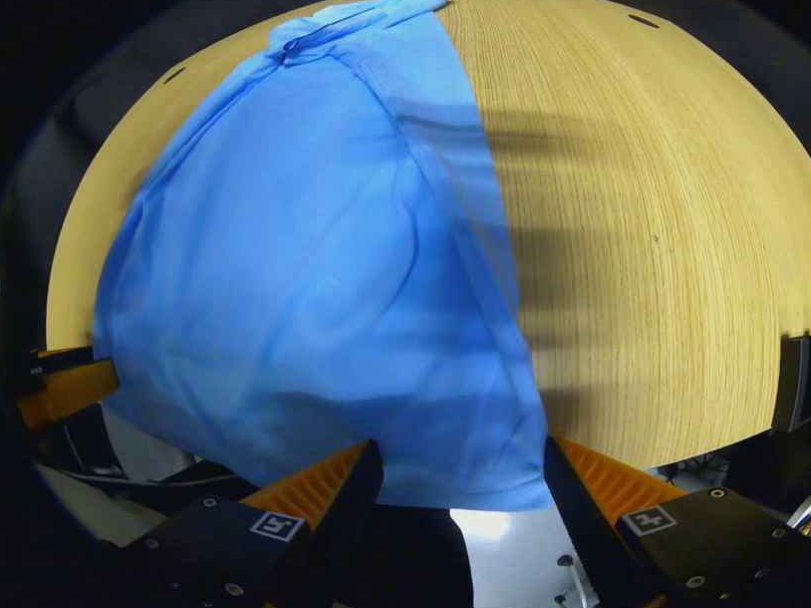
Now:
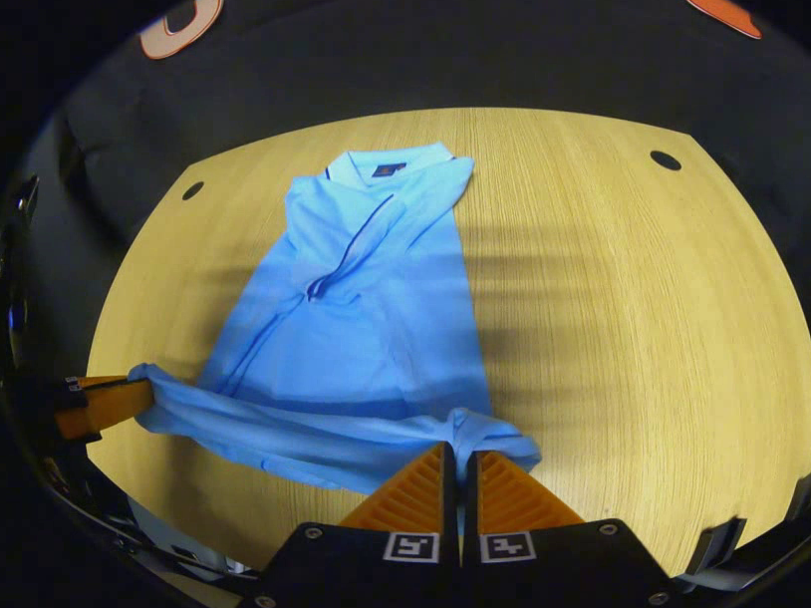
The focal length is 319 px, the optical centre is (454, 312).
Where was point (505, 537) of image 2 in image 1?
on the gripper
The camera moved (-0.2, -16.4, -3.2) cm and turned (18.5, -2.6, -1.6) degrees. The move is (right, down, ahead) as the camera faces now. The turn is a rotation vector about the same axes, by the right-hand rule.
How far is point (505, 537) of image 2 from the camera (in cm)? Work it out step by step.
Match in image 1: it moves with the camera, so can't triangulate
Depth by eye: about 6.5 cm
